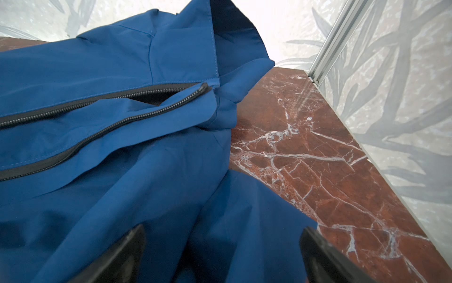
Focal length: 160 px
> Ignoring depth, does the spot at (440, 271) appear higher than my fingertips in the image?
No.
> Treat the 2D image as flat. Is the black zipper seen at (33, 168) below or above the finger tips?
Above.
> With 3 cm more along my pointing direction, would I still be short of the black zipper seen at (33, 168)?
Yes.
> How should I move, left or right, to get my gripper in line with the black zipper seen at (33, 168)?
Left.
